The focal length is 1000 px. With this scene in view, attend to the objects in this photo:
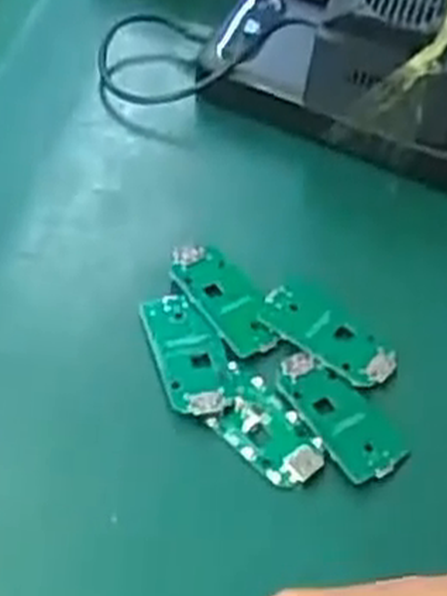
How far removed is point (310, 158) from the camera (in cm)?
52.5

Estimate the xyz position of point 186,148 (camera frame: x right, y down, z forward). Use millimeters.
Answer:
(-19, -78, 531)

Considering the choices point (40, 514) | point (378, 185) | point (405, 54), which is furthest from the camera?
point (378, 185)

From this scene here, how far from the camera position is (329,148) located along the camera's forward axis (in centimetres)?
52.4

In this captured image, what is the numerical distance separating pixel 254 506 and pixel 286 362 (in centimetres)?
6.8

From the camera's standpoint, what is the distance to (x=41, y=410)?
0.419 m

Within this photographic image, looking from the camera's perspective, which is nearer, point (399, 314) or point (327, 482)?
point (327, 482)

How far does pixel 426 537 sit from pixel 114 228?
204mm

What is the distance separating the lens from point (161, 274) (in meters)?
0.469

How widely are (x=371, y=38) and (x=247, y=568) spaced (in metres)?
0.240

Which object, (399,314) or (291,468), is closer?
(291,468)

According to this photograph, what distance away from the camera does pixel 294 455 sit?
41.6 centimetres

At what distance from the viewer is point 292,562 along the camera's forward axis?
0.406 meters

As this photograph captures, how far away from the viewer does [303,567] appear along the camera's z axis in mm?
407

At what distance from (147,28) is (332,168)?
13.0cm

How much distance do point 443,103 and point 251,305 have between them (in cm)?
12.9

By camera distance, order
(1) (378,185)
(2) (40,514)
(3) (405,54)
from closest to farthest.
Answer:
(2) (40,514), (3) (405,54), (1) (378,185)

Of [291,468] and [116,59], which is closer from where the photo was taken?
[291,468]

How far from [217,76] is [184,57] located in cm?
5.6

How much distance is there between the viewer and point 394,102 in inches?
18.99

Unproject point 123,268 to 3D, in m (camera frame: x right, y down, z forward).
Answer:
(-0.047, -0.014, 0.472)

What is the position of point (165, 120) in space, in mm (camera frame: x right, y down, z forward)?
(-30, -92, 530)

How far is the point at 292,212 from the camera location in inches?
19.62
